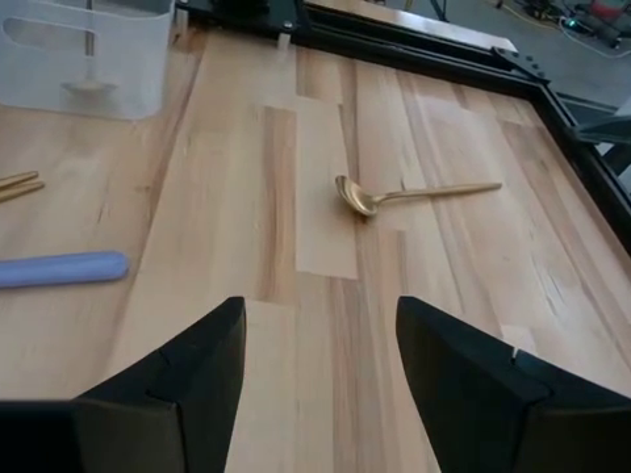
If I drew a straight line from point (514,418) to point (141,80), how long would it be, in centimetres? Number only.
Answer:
30.6
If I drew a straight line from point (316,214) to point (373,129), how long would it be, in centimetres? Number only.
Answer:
13.5
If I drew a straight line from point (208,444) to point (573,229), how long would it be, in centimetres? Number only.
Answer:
39.5
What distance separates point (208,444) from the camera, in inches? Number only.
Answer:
2.7
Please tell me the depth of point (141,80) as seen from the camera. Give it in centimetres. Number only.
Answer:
29.2
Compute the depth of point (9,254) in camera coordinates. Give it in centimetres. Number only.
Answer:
22.0
